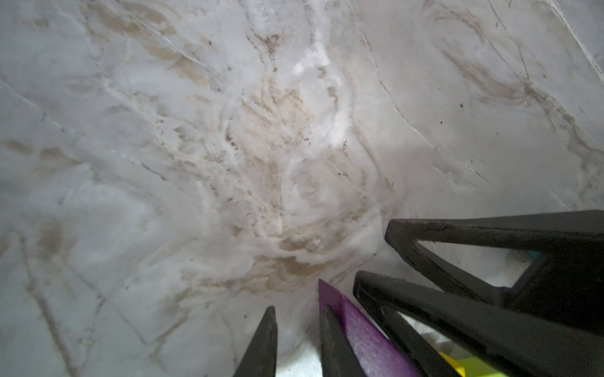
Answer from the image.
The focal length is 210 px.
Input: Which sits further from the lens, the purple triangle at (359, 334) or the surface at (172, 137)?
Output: surface at (172, 137)
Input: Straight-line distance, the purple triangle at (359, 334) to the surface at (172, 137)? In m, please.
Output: 0.118
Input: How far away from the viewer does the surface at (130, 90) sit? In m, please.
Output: 0.104
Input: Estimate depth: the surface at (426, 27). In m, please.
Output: 0.159
